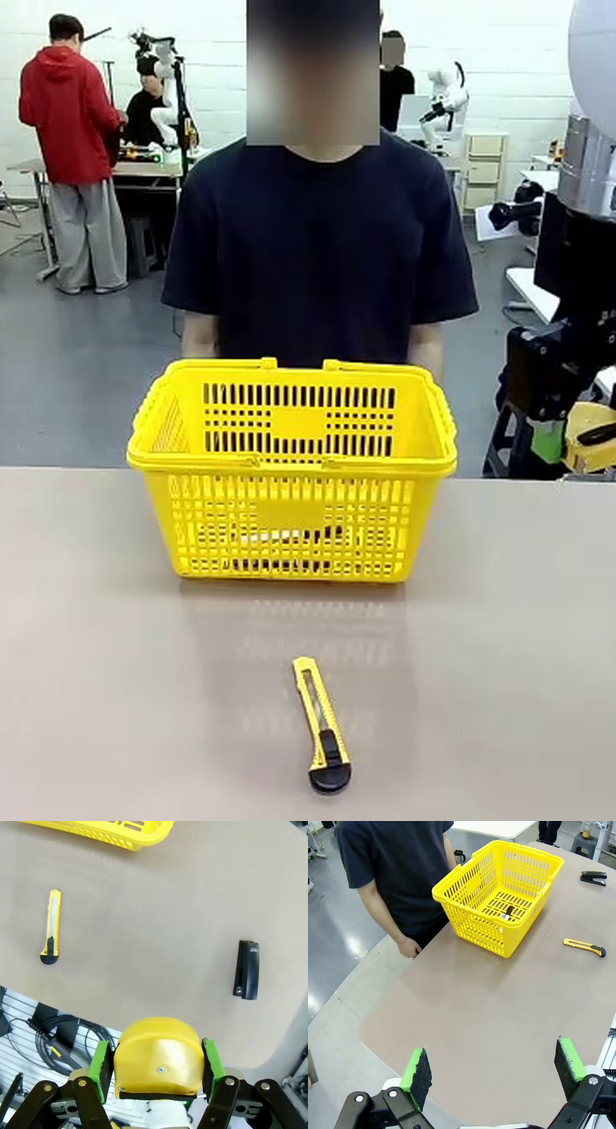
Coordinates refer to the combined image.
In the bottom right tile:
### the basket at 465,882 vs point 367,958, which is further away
That's point 367,958.

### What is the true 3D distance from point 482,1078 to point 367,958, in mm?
Best guess: 1671 mm.

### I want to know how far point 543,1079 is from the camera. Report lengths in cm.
Point 543,1079 sits about 48.4 cm away.

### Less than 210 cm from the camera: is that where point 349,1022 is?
yes

